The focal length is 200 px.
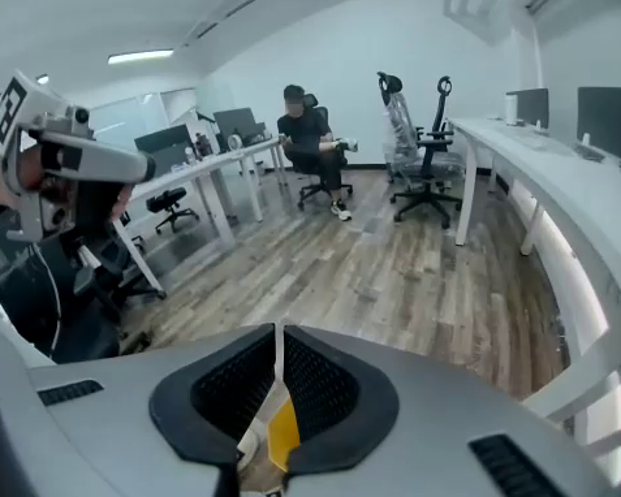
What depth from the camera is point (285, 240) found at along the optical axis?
5.487 feet

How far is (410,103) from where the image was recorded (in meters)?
2.09

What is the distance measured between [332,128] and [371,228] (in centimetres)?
207.4

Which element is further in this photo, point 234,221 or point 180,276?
point 234,221

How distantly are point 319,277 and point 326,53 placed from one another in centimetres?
310.8

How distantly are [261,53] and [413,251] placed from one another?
3.86 m

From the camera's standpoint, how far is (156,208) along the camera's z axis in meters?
2.13

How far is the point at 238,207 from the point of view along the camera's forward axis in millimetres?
2541

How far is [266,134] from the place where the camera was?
94.63 inches

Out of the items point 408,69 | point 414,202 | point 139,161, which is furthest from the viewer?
point 408,69

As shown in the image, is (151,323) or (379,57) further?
(379,57)

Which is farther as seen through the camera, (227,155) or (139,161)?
(227,155)

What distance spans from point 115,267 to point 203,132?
4.43 metres

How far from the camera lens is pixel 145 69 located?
2.10 m

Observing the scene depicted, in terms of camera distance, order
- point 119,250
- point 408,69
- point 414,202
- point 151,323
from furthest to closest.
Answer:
point 408,69 → point 414,202 → point 151,323 → point 119,250

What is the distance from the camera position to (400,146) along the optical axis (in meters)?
1.33

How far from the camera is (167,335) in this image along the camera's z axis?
0.96m

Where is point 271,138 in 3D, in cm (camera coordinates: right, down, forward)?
(-45.2, -135.5, 217.5)

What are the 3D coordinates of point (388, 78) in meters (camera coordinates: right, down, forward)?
(0.643, -1.254, 1.169)

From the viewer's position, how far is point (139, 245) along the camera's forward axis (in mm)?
1962

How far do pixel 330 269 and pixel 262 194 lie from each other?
2022 mm

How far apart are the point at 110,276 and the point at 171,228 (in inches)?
68.96

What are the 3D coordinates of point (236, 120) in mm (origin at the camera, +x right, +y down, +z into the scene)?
(-833, -1504, 1918)
